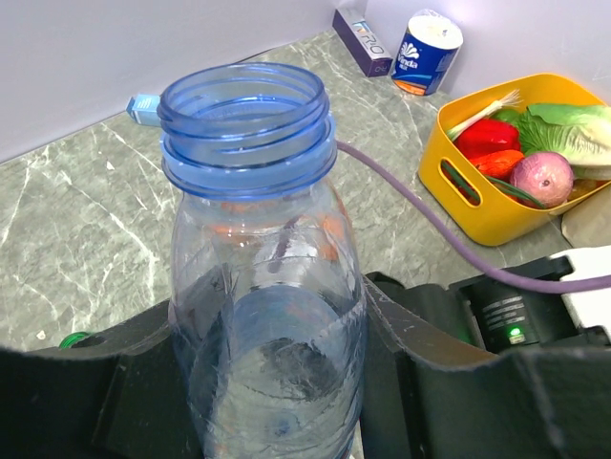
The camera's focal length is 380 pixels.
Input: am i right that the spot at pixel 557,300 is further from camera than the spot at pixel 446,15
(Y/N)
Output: N.
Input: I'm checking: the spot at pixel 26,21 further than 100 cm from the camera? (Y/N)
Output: N.
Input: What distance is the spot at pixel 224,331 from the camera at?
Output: Roughly 7.7 cm.
